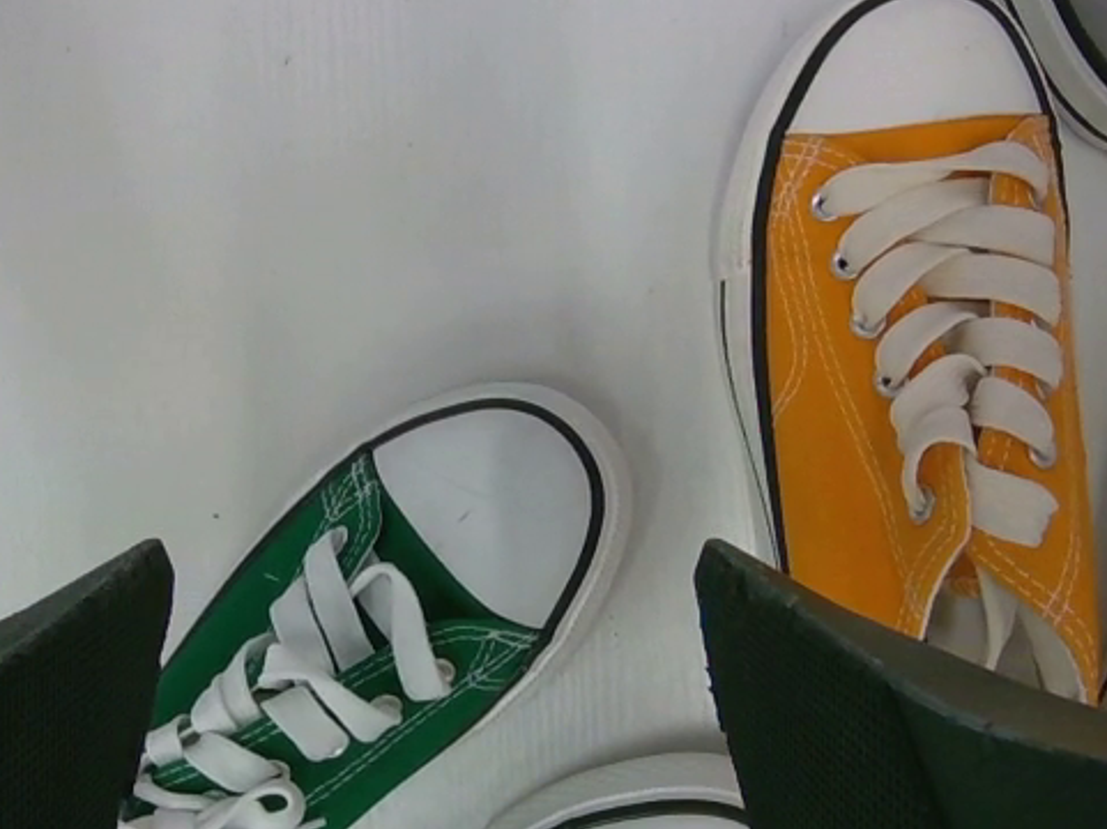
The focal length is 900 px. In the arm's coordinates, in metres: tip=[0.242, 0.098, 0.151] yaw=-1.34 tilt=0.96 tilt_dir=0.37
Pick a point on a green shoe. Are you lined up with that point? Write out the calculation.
Green shoe: pixel (436, 572)
Spot straight below the gripper: (506, 539)
Error right in the picture ≈ -0.020 m
Error up in the picture ≈ -0.009 m
Picture right, in the arm's axes = (cos(yaw), sin(yaw)) = (cos(-1.34), sin(-1.34)) = (0.229, -0.973)
Picture up, in the arm's axes = (-sin(yaw), cos(yaw)) = (0.973, 0.229)
Move = error right × picture right + error up × picture up = -0.020 × (0.229, -0.973) + (-0.009) × (0.973, 0.229) = (-0.013, 0.017) m
New position = tip + move = (0.242, 0.098) + (-0.013, 0.017) = (0.229, 0.115) m
Length of the move = √((-0.013)² + 0.017²) = 0.021 m
Lined up (within 0.02 m)? 0.021 ≥ 0.02, so no
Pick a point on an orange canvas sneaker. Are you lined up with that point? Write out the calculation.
Orange canvas sneaker: pixel (896, 323)
Spot straight below the gripper: (506, 539)
Error right in the picture ≈ 0.100 m
Error up in the picture ≈ 0.053 m
Picture right, in the arm's axes = (cos(yaw), sin(yaw)) = (cos(-1.34), sin(-1.34)) = (0.229, -0.973)
Picture up, in the arm's axes = (-sin(yaw), cos(yaw)) = (0.973, 0.229)
Move = error right × picture right + error up × picture up = 0.100 × (0.229, -0.973) + 0.053 × (0.973, 0.229) = (0.074, -0.085) m
New position = tip + move = (0.242, 0.098) + (0.074, -0.085) = (0.316, 0.013) m
Length of the move = √(0.074² + (-0.085)²) = 0.113 m
Lined up (within 0.02 m)? 0.113 ≥ 0.02, so no
